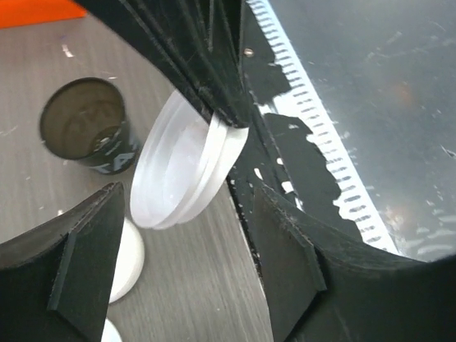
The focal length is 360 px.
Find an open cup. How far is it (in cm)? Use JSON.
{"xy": [87, 125], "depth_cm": 41.1}
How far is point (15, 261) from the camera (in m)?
0.071
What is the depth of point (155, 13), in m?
0.124
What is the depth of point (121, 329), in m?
0.350
